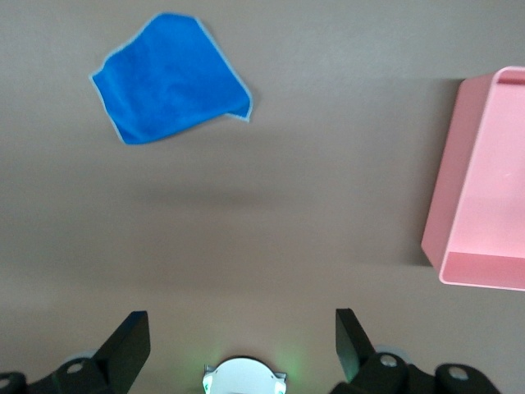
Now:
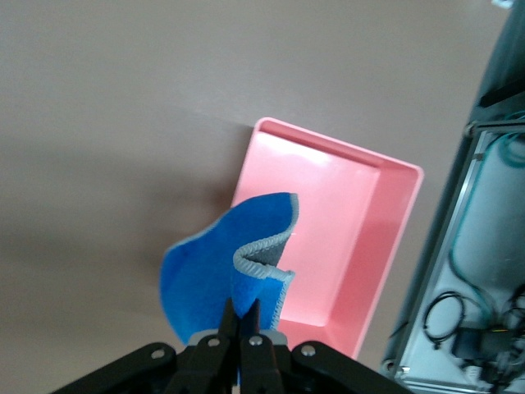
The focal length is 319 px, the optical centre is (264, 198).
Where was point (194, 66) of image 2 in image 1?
[399, 34]
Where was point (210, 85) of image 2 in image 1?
[416, 48]
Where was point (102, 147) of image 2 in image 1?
[324, 128]
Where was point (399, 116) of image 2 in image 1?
out of view
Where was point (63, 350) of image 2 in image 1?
[307, 297]
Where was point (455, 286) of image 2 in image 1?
out of view
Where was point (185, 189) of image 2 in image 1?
[399, 150]
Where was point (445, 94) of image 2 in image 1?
out of view
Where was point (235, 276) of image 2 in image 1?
moved
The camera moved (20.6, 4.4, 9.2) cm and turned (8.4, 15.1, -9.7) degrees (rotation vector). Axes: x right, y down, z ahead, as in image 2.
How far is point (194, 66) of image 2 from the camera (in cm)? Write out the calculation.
Same point in image 1: (399, 34)
Lens distortion: small
Corrected for the turn = (399, 34) rotated by (-8.4, -15.1, 9.7) degrees = (322, 114)
Disparity in x = 322 - 194 = 128 px
Pixels from centre = 322 - 264 = 58 px
Depth = (focal length · move right - pixels from centre · move ahead) / disparity = (319 · 20.6 - 58 · 9.2) / 128 = (6571.4 - 533.6) / 128 = 6037.8 / 128 = 47.2 cm
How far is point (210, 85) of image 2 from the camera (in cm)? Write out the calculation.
Same point in image 1: (416, 48)
Lens distortion: small
Corrected for the turn = (416, 48) rotated by (-8.4, -15.1, 9.7) degrees = (334, 129)
Disparity in x = 334 - 210 = 124 px
Pixels from centre = 334 - 264 = 70 px
Depth = (focal length · move right - pixels from centre · move ahead) / disparity = (319 · 20.6 - 70 · 9.2) / 124 = (6571.4 - 644) / 124 = 5927.4 / 124 = 47.8 cm
